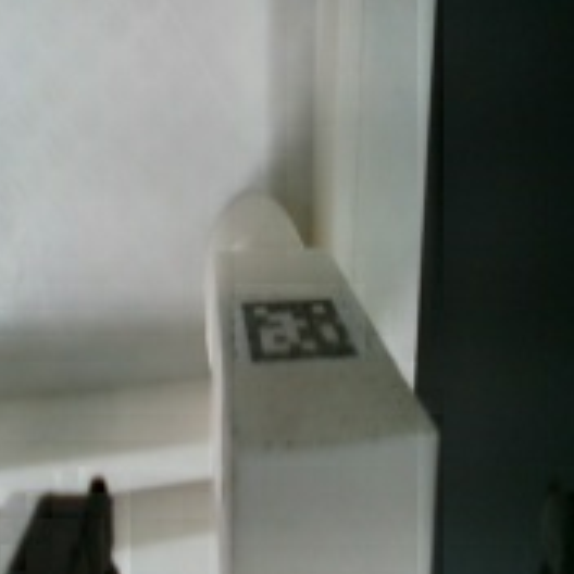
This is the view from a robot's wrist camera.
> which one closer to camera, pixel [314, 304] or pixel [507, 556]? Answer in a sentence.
Between pixel [314, 304] and pixel [507, 556], the one that comes first in depth is pixel [314, 304].
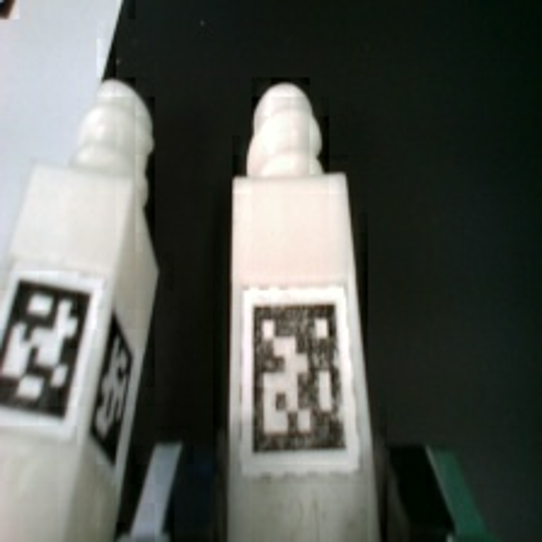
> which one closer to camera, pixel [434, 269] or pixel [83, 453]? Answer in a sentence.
Between pixel [434, 269] and pixel [83, 453], the one that comes first in depth is pixel [83, 453].
